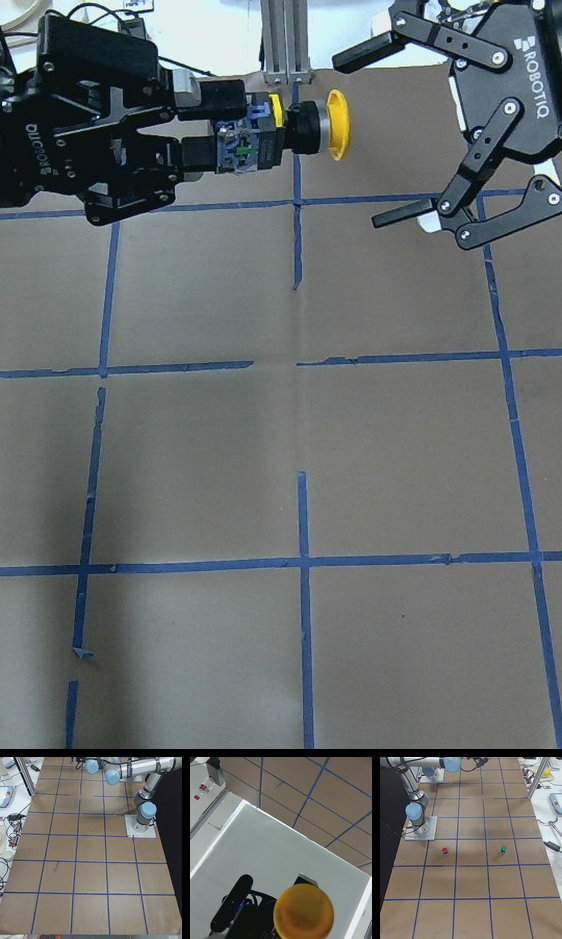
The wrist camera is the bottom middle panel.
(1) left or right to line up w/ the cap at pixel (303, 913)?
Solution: left
